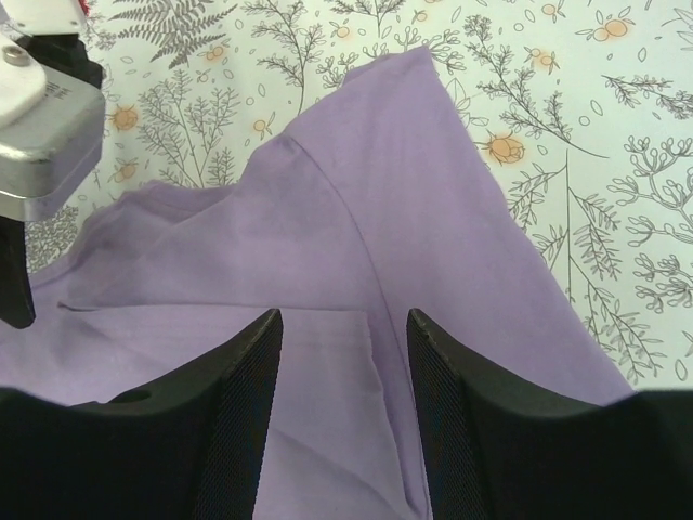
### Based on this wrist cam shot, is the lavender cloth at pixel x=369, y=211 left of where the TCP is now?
No

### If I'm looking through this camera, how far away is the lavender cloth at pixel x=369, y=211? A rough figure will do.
251 millimetres

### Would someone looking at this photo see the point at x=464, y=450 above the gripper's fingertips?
No

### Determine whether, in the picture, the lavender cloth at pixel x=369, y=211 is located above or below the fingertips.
Above

